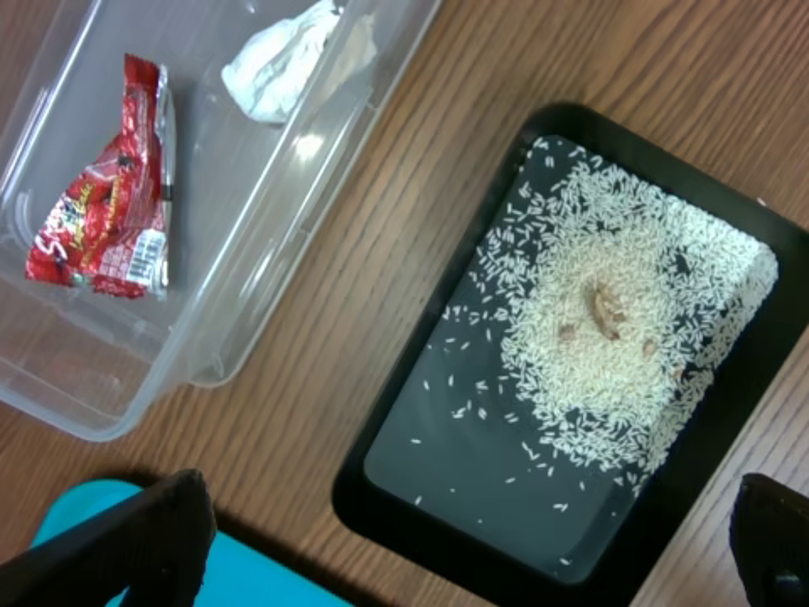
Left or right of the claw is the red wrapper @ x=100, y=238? Left.
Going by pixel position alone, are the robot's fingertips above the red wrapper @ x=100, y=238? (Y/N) N.
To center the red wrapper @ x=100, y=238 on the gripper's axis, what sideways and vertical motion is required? Left by 20.7cm; down by 2.3cm.
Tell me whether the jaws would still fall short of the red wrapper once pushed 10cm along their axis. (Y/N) Y.
